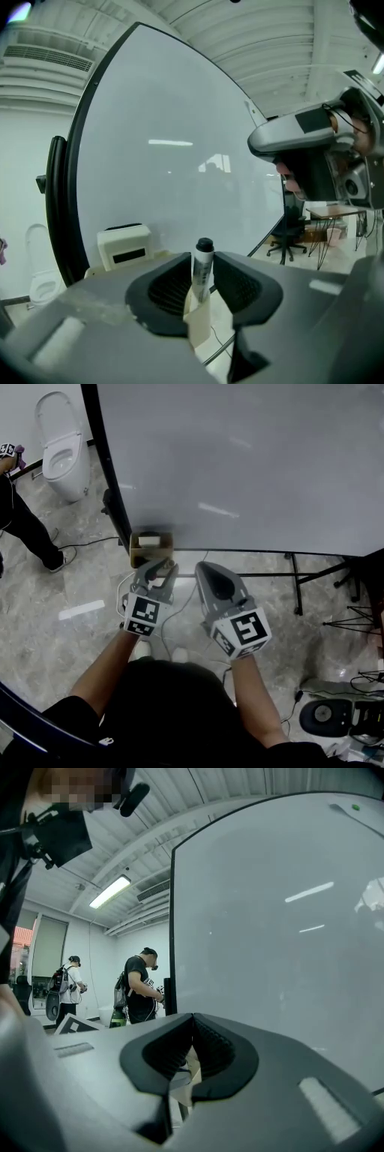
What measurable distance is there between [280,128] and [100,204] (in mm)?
217

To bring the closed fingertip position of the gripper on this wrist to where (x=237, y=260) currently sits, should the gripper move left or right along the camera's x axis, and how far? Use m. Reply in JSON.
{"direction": "right", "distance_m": 0.022}

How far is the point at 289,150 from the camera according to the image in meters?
0.083

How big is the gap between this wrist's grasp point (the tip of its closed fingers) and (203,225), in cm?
11.9

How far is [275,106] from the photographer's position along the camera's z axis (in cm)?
148.3

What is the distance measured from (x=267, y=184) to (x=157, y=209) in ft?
1.868

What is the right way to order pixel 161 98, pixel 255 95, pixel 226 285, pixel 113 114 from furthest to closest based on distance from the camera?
pixel 255 95
pixel 161 98
pixel 113 114
pixel 226 285

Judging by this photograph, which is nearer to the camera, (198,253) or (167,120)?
(198,253)

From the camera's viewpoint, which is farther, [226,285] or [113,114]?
[113,114]

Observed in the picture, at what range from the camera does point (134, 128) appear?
6.30 inches

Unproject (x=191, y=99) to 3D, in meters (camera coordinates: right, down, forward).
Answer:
(-0.004, -0.241, 0.246)

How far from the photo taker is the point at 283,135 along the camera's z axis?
0.253ft

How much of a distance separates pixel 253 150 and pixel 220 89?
44.0cm

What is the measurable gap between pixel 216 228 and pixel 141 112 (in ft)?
0.921

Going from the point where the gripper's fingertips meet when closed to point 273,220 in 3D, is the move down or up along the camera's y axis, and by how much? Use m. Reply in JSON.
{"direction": "down", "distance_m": 0.111}

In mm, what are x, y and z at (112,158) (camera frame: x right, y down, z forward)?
(-111, -47, 139)

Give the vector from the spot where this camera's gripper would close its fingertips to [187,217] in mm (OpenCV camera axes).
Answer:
(-22, -7, 99)

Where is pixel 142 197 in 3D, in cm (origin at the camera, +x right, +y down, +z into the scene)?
(-7.4, 0.8, 16.1)

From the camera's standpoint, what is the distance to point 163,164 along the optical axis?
0.187m

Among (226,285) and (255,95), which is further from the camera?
(255,95)

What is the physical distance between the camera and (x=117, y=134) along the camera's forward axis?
14.4cm

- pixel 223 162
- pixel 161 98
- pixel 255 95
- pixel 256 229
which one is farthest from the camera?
pixel 255 95

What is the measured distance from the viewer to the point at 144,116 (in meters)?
0.172

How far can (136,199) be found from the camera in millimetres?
156

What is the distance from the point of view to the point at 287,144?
0.077 metres

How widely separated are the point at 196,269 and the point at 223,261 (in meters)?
0.032

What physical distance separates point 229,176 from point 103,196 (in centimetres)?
28.5
